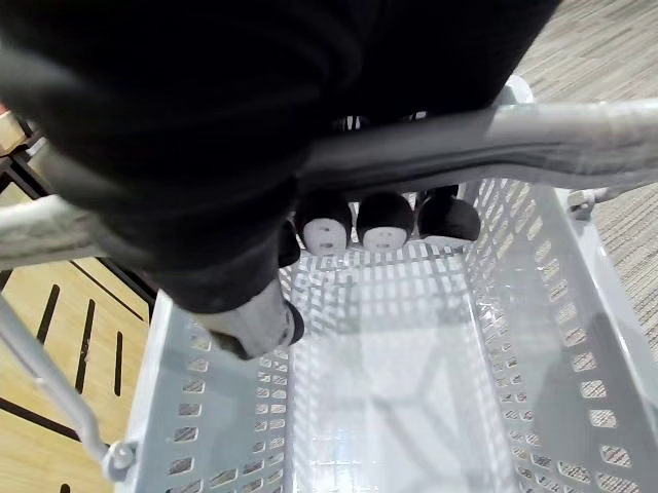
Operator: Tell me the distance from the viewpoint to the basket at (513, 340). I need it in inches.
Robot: 9.6 inches
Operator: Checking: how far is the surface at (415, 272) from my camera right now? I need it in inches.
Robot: 14.6 inches
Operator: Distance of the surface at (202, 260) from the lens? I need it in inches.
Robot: 2.5 inches
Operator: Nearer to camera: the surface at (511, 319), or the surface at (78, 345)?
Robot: the surface at (511, 319)
